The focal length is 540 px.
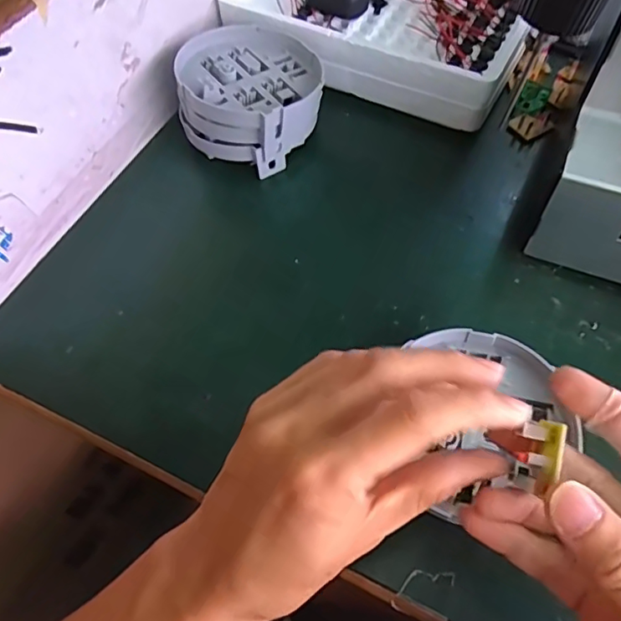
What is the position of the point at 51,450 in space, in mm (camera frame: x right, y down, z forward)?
(-265, 143, 551)

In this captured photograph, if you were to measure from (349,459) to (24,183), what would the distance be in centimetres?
27.8

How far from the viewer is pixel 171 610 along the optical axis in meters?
0.218

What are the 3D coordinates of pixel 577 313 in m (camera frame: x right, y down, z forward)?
(0.170, 0.002, 0.342)

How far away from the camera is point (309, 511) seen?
0.181 metres

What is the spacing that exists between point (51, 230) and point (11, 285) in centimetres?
4.5

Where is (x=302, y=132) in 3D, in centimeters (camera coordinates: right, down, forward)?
(-0.6, -13.4, 40.7)

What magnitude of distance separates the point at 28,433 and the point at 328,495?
42.3cm

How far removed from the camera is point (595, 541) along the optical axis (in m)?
0.182

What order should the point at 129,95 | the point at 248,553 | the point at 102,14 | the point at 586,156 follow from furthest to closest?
the point at 129,95 > the point at 102,14 > the point at 586,156 > the point at 248,553

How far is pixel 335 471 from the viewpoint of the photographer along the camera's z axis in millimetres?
180

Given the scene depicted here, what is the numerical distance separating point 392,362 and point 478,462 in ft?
0.179

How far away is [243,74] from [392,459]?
32.1 cm

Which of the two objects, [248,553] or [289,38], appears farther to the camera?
[289,38]

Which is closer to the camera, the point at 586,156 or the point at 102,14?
the point at 586,156

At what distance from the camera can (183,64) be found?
39.3 centimetres

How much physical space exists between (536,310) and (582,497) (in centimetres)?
18.0

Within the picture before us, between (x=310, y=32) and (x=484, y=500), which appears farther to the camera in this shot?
(x=310, y=32)

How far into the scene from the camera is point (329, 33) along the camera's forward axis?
0.411 metres

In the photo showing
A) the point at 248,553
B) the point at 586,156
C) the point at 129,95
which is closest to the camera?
the point at 248,553

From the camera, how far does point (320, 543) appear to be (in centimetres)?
18.9

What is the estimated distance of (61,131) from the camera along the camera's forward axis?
34.7 centimetres

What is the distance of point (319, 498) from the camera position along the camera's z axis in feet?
0.590
